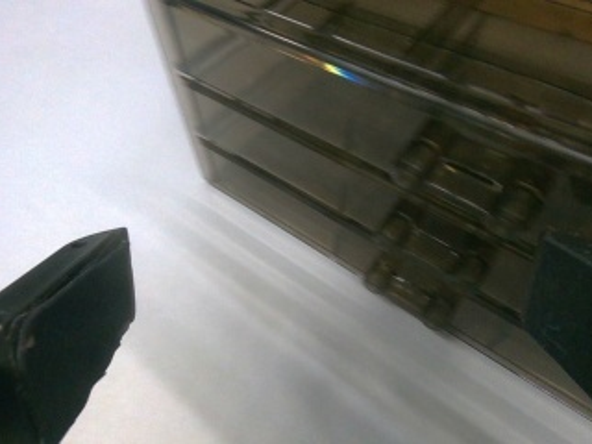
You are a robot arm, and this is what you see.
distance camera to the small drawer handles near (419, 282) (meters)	0.15
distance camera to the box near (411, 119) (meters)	0.10
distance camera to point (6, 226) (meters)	0.20
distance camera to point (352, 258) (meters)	0.17
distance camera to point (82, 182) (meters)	0.22
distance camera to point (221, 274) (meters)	0.19
